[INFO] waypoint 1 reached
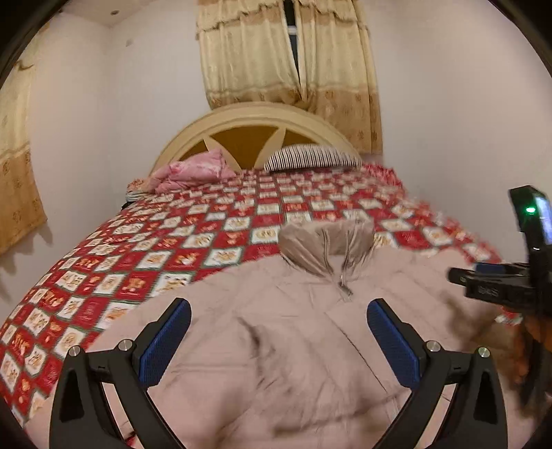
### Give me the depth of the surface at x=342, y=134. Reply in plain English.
Its depth is about 1.49 metres.

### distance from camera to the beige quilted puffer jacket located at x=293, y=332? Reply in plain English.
I'd estimate 0.22 metres.

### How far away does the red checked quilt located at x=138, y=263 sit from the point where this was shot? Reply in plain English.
0.45 metres, roughly.

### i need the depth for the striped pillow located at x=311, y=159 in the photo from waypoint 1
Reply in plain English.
About 1.25 metres from the camera.

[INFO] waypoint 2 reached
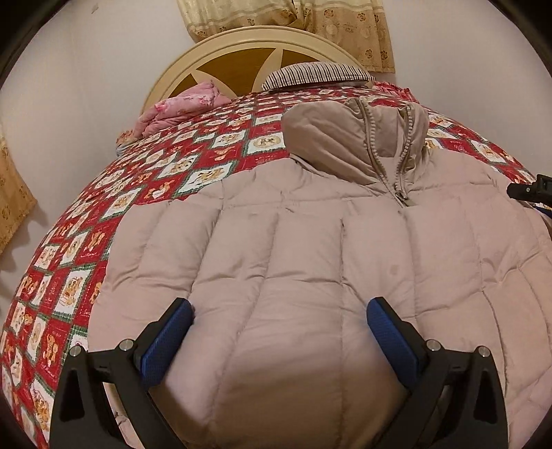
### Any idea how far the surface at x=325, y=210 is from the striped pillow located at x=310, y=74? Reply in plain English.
approx 1.08 metres

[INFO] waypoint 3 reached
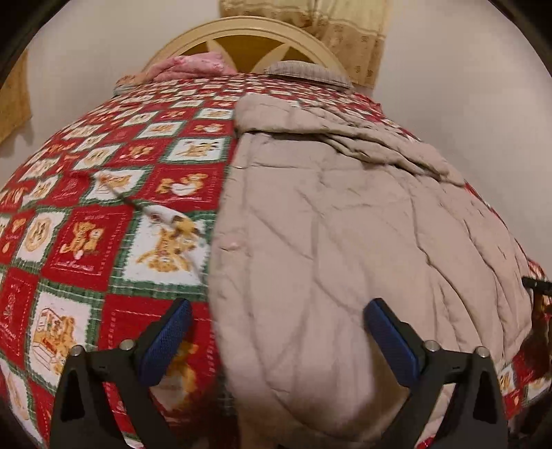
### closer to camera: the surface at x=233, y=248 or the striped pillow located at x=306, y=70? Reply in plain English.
the surface at x=233, y=248

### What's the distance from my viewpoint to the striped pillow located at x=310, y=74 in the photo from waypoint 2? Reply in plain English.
The depth is 0.86 metres.

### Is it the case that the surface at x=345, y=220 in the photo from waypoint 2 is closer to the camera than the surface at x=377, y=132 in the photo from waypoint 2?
yes

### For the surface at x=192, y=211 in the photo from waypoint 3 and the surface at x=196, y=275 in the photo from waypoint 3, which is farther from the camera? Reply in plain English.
The surface at x=192, y=211 in the photo from waypoint 3 is further away.

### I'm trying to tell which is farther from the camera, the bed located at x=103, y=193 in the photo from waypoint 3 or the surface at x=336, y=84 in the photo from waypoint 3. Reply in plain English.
Probably the surface at x=336, y=84 in the photo from waypoint 3.

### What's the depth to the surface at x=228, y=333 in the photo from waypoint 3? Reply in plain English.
Approximately 0.09 metres.

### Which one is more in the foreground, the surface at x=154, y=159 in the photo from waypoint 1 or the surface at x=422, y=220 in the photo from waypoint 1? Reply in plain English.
It looks like the surface at x=422, y=220 in the photo from waypoint 1 is nearer.

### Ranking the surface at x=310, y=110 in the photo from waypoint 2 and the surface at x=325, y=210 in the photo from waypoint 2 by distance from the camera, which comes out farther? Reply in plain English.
Farther: the surface at x=310, y=110 in the photo from waypoint 2

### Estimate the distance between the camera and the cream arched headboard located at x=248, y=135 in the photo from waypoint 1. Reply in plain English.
1.47 metres.

